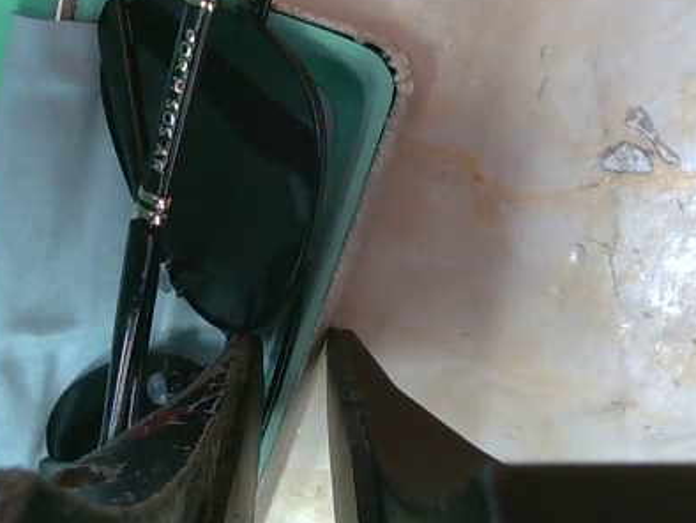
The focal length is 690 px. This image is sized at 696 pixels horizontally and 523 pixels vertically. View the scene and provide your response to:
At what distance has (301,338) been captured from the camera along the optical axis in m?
0.14

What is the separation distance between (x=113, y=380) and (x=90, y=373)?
1.4cm

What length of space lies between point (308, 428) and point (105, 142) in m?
0.08

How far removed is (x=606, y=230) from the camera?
131mm

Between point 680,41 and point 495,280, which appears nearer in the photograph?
point 680,41

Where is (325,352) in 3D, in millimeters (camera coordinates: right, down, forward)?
(-5, 20, 153)

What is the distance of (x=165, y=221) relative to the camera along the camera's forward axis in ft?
0.43

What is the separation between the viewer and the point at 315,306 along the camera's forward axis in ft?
0.46

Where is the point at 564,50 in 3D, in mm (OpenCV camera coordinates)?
(38, -37, 122)

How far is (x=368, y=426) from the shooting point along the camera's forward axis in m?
0.09

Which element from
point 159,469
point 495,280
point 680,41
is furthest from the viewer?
point 495,280

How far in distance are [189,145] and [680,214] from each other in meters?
0.09

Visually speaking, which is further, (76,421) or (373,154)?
(76,421)

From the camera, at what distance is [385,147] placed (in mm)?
131

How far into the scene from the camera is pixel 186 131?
12.5 centimetres

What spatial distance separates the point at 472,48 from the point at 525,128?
0.02 m

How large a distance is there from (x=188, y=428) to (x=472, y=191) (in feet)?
0.24

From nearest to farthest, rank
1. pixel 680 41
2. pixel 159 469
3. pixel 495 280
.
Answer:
pixel 159 469, pixel 680 41, pixel 495 280

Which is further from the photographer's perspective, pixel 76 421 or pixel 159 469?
pixel 76 421

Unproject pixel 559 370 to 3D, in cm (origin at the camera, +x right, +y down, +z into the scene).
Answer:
(4.2, 2.2, 14.2)

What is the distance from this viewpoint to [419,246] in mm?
141

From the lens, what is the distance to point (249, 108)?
0.13 meters

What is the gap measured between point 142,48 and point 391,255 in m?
0.06
